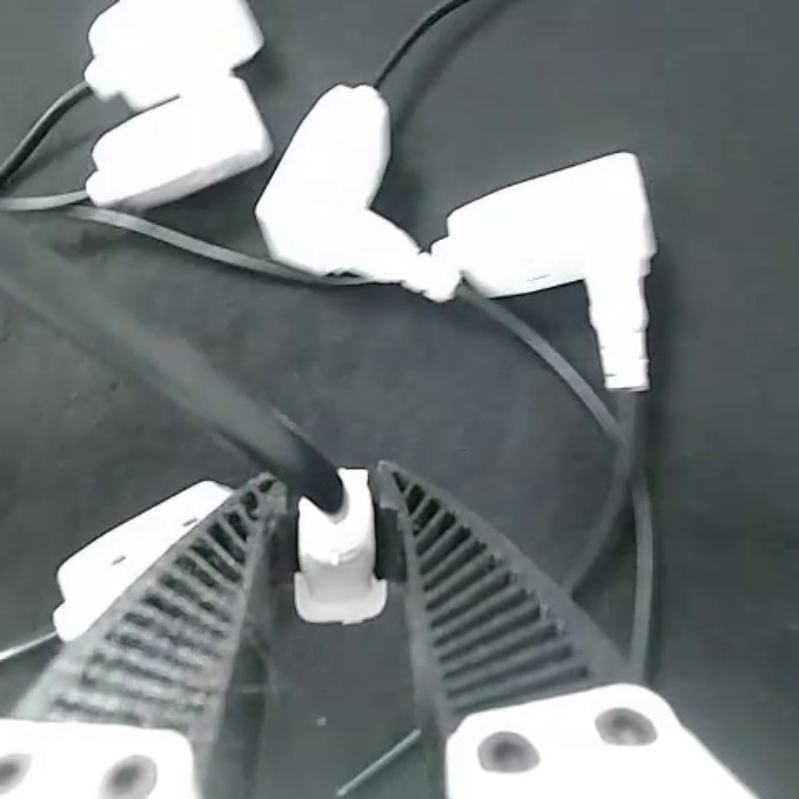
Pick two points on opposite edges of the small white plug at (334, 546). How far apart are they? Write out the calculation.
Actual size ~ 1.2 cm
Edge pixels: (298, 546), (375, 546)
Size in the image = 375 - 298 = 77 px
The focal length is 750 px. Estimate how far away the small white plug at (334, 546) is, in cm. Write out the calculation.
Depth = focal length * actual size / size in the image = 750 * 1.2 / 77 = 11.7 cm
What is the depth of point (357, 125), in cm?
21.6
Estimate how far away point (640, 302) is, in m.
0.194
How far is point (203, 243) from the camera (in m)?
0.244
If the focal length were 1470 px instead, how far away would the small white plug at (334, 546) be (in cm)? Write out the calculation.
Depth = focal length * actual size / size in the image = 1470 * 1.2 / 77 = 22.9 cm
